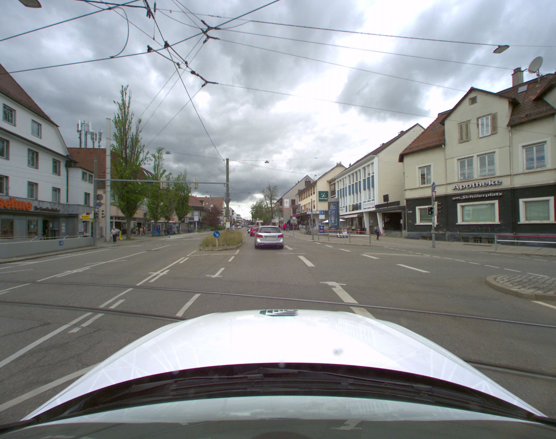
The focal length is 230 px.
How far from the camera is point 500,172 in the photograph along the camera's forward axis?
18.2 meters

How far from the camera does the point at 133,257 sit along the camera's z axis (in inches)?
441

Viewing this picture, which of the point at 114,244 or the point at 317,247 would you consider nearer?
the point at 317,247

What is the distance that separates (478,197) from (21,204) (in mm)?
38747

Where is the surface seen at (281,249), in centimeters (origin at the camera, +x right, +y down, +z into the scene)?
(19, 174, 1368)

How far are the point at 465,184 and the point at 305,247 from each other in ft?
51.5

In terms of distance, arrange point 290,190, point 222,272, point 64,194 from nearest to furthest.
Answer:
1. point 222,272
2. point 64,194
3. point 290,190

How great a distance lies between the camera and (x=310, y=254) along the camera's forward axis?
1120cm

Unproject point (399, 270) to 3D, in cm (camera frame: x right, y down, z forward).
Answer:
(373, 155, 722)

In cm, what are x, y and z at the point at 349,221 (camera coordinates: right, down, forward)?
(1187, 35, 3906)

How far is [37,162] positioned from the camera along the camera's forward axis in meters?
22.2

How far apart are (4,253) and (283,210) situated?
67198mm

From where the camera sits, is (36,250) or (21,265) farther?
(36,250)

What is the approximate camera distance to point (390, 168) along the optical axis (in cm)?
2983

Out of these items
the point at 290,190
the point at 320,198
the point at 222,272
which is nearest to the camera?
the point at 222,272

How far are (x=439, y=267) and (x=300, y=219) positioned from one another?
51721 mm

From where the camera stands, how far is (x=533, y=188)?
55.2 feet

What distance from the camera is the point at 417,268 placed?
297 inches

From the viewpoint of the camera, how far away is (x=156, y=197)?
123 feet

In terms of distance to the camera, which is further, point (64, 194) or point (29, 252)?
point (64, 194)

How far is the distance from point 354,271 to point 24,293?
328 inches

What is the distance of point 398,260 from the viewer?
362 inches

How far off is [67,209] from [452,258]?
35018 millimetres
